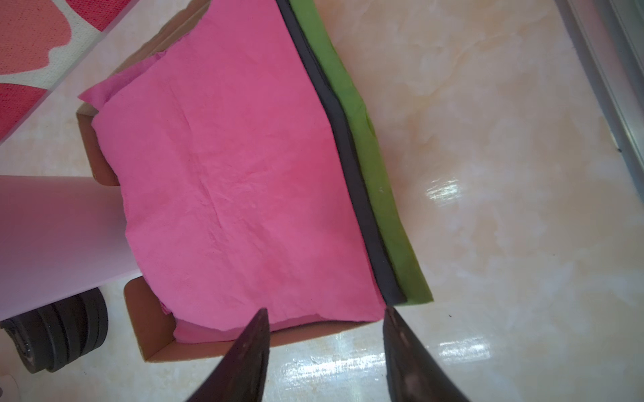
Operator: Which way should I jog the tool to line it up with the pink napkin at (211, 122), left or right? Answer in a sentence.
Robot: Aligning the TCP with the pink napkin at (211, 122) requires a shift to the left.
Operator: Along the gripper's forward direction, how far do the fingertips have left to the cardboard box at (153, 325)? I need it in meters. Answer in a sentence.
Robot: Ignoring sideways offset, the cardboard box at (153, 325) is ahead of the fingertips along the gripper's pointing direction by 0.055 m.
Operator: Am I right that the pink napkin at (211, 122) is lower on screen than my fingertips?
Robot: No.
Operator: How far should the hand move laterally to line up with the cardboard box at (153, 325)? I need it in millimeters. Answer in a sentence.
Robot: Laterally, the cardboard box at (153, 325) lies away from the gripper tips by 140 mm left.
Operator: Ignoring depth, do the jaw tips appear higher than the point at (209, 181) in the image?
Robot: No.
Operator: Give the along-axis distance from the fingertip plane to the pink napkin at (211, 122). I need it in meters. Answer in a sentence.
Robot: In the pointing direction, the distance still to close between the jaws and the pink napkin at (211, 122) is 0.090 m.
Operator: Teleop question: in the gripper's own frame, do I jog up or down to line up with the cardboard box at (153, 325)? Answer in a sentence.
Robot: For pointing at the cardboard box at (153, 325), the required vertical shift in the tool frame is down.
